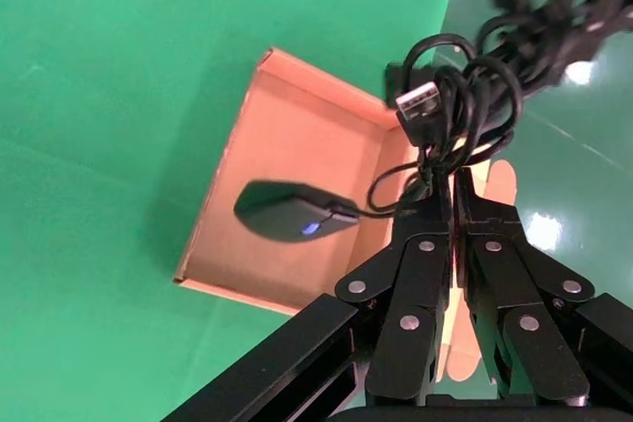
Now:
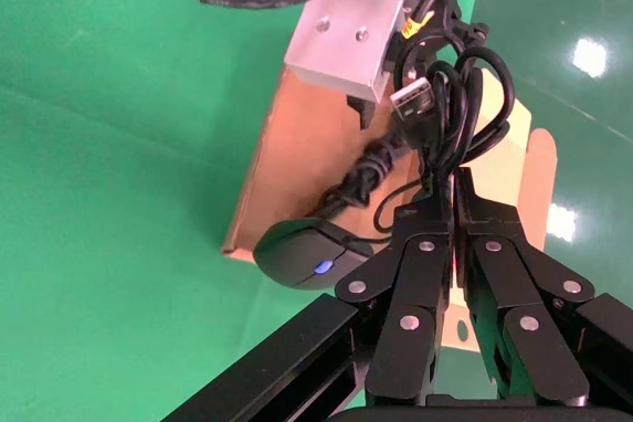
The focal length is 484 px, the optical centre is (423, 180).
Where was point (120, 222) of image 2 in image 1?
[71, 254]
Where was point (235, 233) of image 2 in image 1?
[185, 263]
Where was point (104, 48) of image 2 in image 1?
[56, 78]
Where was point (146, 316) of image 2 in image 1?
[96, 348]
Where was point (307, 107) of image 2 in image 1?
[268, 135]
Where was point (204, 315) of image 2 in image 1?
[157, 345]
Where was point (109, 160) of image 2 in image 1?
[60, 192]
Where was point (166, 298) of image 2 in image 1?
[117, 330]
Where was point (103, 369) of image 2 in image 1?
[49, 403]
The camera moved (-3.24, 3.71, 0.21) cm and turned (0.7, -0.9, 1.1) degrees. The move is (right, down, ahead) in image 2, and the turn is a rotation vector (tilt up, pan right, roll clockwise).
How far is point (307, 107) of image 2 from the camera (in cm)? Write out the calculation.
In image 1: (268, 135)
Lens distortion: small
Without the rotation = (268, 135) rotated by (-0.7, 0.9, -1.1) degrees = (276, 144)
Parallax in y = 144 - 107 = 37 px
Pixels from centre = 144 - 180 = -36 px
Depth = (focal length * move down - pixels from centre * move ahead) / parallax = (484 * 3.71 - (-36) * 0.21) / 37 = (1795.64 - (-7.56)) / 37 = 1803.2 / 37 = 48.7 cm
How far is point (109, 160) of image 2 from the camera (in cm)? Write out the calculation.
In image 1: (60, 192)
Lens distortion: small
Without the rotation = (60, 192) rotated by (-0.7, 0.9, -1.1) degrees = (72, 205)
Parallax in y = 205 - 160 = 45 px
Pixels from centre = 205 - 180 = 25 px
Depth = (focal length * move down - pixels from centre * move ahead) / parallax = (484 * 3.71 - 25 * 0.21) / 45 = (1795.64 - 5.25) / 45 = 1790.39 / 45 = 39.8 cm
